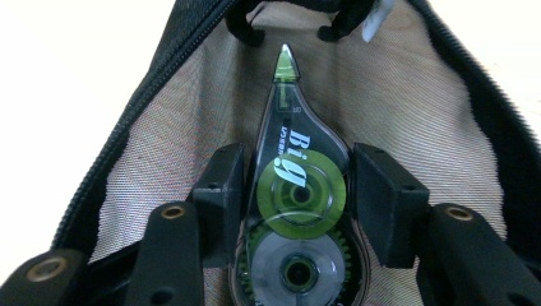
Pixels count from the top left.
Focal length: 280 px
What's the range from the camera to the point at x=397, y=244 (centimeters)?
approx. 7 centimeters
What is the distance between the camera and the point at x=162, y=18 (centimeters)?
approx. 15 centimeters
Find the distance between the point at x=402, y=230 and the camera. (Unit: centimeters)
approx. 7 centimeters
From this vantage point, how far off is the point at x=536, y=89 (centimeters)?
approx. 14 centimeters
